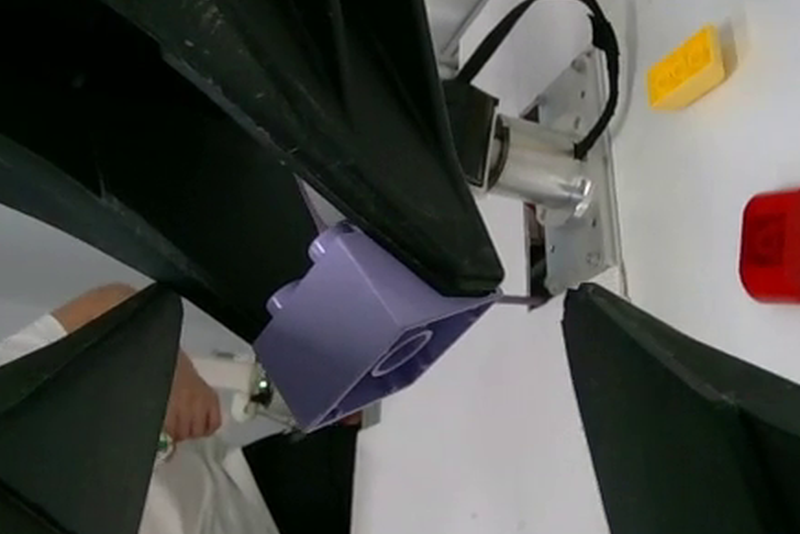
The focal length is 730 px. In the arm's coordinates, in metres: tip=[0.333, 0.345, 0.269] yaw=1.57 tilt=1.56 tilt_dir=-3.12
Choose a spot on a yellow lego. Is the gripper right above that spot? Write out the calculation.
Yellow lego: pixel (688, 70)
Going straight down, the gripper lands at: (372, 293)
Gap right in the picture ~ -0.104 m (measured in the arm's xy plane; from this camera angle, the point appears right of the landing spot)
Gap up in the picture ~ 0.278 m
Picture right, in the arm's axes = (cos(yaw), sin(yaw)) = (cos(1.57), sin(1.57)) = (0.001, 1.000)
Picture up, in the arm's axes = (-sin(yaw), cos(yaw)) = (-1.000, 0.001)
Move = gap right * picture right + gap up * picture up = -0.104 * (0.001, 1.000) + 0.278 * (-1.000, 0.001) = (-0.278, -0.104) m
New position = tip + move = (0.333, 0.345) + (-0.278, -0.104) = (0.055, 0.241) m
Length of the move = sqrt((-0.278)**2 + (-0.104)**2) = 0.297 m
Lined up (within 0.02 m)? 0.297 >= 0.02, so no
